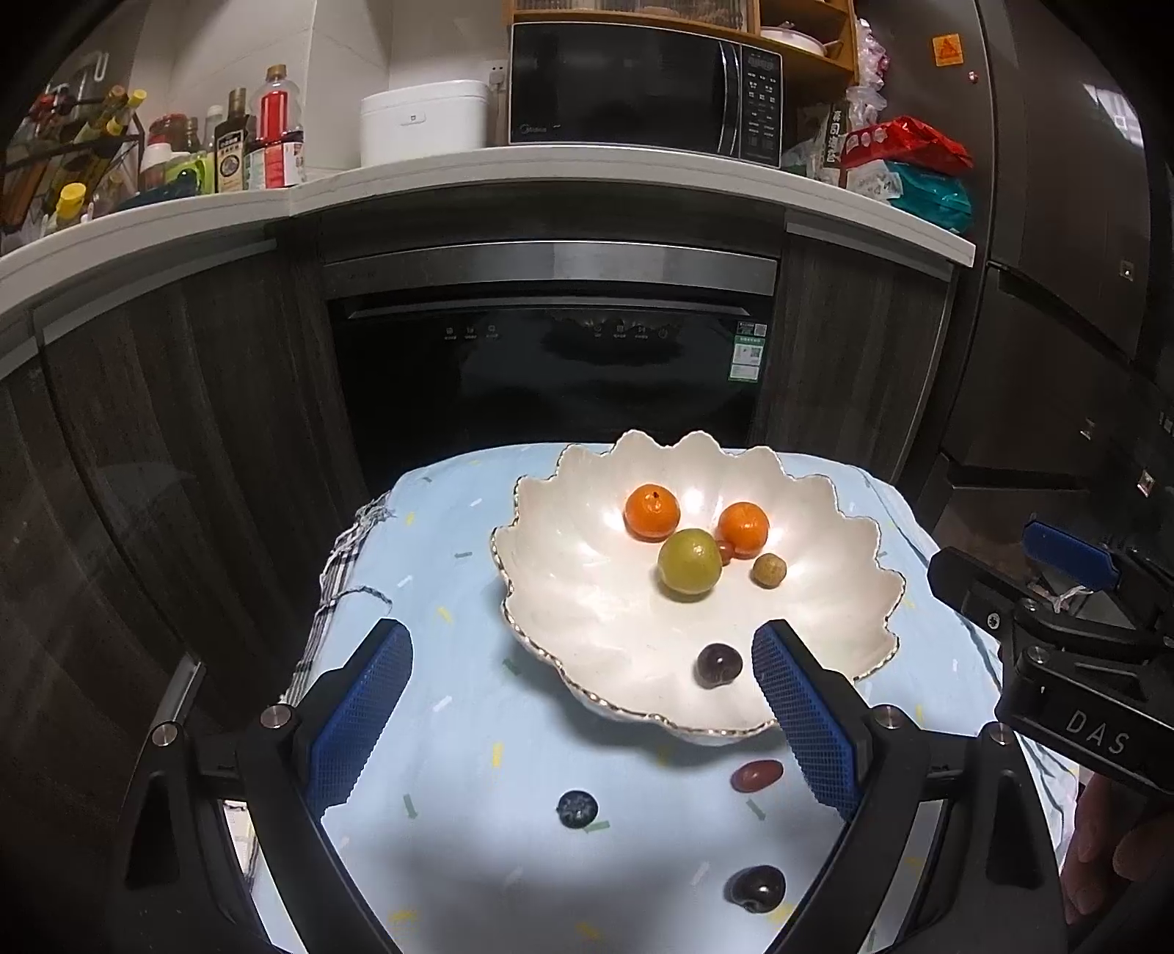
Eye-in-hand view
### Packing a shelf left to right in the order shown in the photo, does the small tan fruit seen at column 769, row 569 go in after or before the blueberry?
after

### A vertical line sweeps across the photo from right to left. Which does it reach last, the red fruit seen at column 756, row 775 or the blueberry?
the blueberry

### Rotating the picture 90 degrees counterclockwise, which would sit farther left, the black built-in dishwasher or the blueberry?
the black built-in dishwasher

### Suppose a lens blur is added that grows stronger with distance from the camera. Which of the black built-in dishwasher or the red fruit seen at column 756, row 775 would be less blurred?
the red fruit

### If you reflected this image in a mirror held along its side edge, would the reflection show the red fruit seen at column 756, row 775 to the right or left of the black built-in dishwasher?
left

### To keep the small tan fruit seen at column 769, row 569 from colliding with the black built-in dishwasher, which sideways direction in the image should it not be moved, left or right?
left

